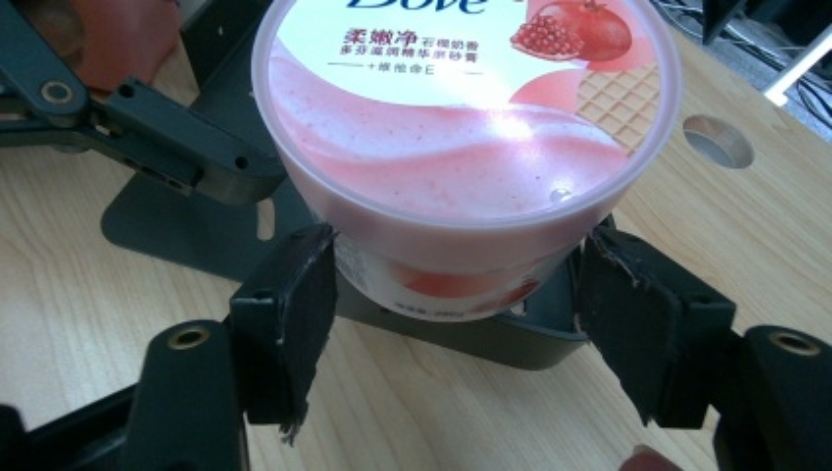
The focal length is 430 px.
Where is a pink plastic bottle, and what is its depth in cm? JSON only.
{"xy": [130, 26], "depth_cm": 20.4}
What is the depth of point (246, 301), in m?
0.064
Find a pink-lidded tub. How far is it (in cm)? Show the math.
Pixel: (469, 116)
Opposite edges: (283, 160), (650, 160)
Apparent size = 650 - 283 = 367 px
Actual size ~ 6.3 cm
Distance = focal length * actual size / apparent size = 430 * 6.3 / 367 = 7.4 cm
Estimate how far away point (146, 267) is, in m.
0.181
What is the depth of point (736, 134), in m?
0.298
